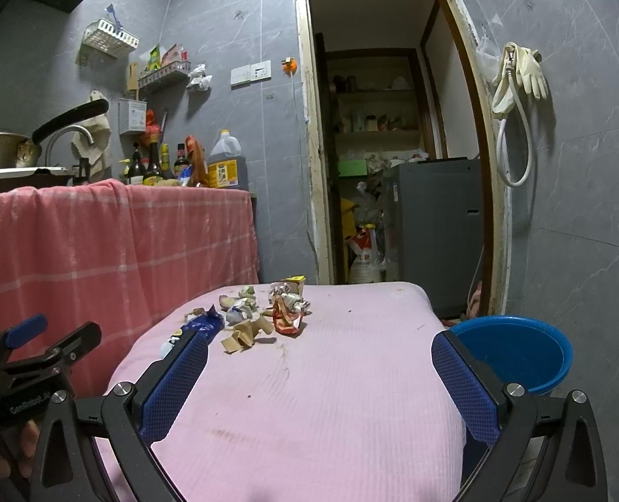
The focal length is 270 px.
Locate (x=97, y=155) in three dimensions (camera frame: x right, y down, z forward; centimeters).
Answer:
(-75.3, -33.9, 67.6)

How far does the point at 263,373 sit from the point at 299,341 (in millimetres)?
70

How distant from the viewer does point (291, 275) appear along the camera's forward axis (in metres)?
0.998

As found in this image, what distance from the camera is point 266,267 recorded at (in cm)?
100.6

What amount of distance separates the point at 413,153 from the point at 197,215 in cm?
198.1

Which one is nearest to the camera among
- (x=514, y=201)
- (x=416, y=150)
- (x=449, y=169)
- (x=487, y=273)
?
(x=514, y=201)

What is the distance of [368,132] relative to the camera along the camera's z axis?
2.043 m

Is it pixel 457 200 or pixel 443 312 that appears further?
pixel 443 312

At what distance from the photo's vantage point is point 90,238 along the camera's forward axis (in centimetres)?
29.0

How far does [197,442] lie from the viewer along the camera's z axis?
6.31 inches

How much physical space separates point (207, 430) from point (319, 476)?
10.3cm

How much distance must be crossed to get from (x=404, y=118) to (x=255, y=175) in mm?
1674

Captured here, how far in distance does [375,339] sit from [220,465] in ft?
0.742

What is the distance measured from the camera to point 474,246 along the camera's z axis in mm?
1208

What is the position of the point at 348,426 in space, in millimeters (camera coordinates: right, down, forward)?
(30, 141, 178)

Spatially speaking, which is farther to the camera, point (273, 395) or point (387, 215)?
point (387, 215)

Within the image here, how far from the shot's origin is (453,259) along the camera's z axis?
1237 millimetres

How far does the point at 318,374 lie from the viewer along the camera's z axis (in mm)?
251

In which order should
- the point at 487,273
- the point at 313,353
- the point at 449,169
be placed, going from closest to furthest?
1. the point at 313,353
2. the point at 487,273
3. the point at 449,169

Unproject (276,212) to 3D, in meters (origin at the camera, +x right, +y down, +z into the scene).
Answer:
(-0.119, -0.143, 0.969)

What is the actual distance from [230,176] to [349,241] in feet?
3.799

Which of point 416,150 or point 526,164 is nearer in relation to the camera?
point 526,164

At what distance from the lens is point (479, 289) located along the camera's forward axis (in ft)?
3.870
